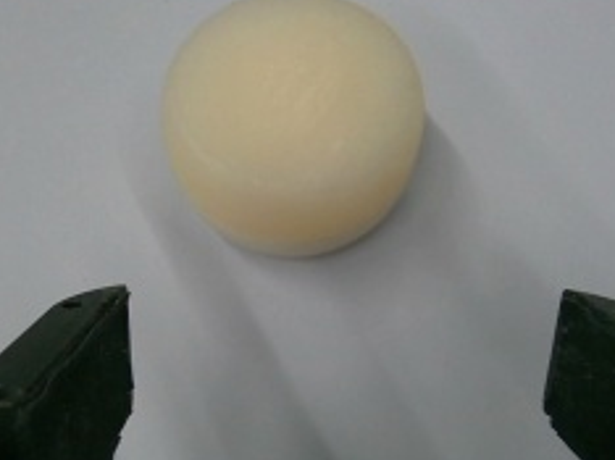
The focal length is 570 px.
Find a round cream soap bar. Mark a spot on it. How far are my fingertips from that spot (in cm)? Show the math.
Where the fingertips would meet: pixel (328, 308), depth ≈ 11.2 cm
Round cream soap bar: pixel (293, 119), depth ≈ 12.7 cm
Forward = object depth - fingertip depth = 12.7 - 11.2 = 1.5 cm
Right of the fingertips ≈ -0.7 cm
Down from the fingertips ≈ -4.1 cm
Total distance = sqrt(forward^2 + right^2 + down^2) = sqrt(1.5^2 + (-0.7)^2 + (-4.1)^2) = 4.4 cm
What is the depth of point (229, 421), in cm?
14.1
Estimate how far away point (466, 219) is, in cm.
15.7
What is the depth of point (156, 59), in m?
0.183
